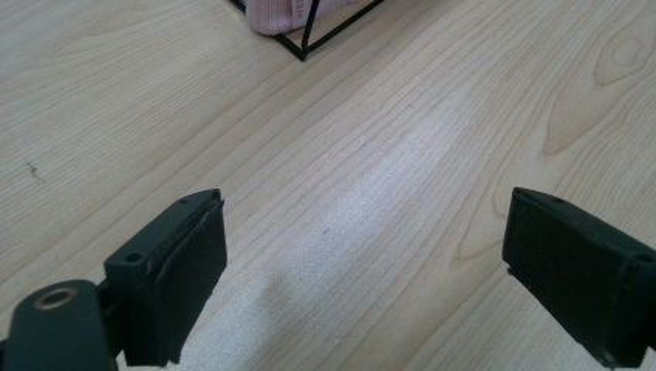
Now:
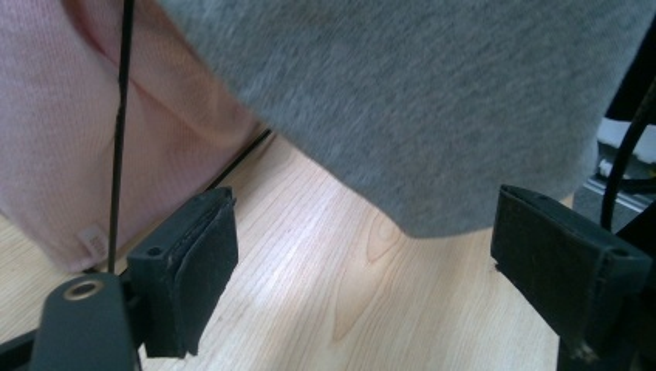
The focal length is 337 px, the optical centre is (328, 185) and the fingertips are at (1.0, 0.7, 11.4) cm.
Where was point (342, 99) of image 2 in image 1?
out of view
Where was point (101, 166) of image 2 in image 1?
out of view
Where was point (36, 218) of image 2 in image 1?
out of view
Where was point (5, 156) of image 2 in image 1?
out of view
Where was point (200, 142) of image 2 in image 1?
out of view
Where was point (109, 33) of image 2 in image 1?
out of view
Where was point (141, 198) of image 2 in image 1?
out of view
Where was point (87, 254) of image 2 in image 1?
[288, 10]
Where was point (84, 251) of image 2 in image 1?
[287, 5]
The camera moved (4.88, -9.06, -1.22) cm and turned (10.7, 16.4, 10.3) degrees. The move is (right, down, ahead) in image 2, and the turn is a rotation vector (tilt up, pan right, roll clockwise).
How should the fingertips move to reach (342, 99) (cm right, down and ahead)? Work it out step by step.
Match in image 1: out of view, so can't triangulate
Depth ≈ 11.7 cm
Right of the camera = (x - centre x) * depth / focal length = (342 - 328) * 11.7 / 337 = 0.5 cm
Down from the camera = (y - centre y) * depth / focal length = (99 - 185) * 11.7 / 337 = -3.0 cm
Offset = (right, down, depth) - fingertips = (0.5, -3.0, 11.7) - (1.0, 0.7, 11.4) = (-0.5, -3.7, 0.3) cm
If I closed now, would that point be between the fingertips? no
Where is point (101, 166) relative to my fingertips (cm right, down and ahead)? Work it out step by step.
Match in image 1: out of view, so can't triangulate
Depth ≈ 14.8 cm
Right of the camera = (x - centre x) * depth / focal length = (101 - 328) * 14.8 / 337 = -10.0 cm
Down from the camera = (y - centre y) * depth / focal length = (166 - 185) * 14.8 / 337 = -0.8 cm
Offset = (right, down, depth) - fingertips = (-10.0, -0.8, 14.8) - (1.0, 0.7, 11.4) = (-11.0, -1.5, 3.4) cm
If I closed now, would that point be between the fingertips? no
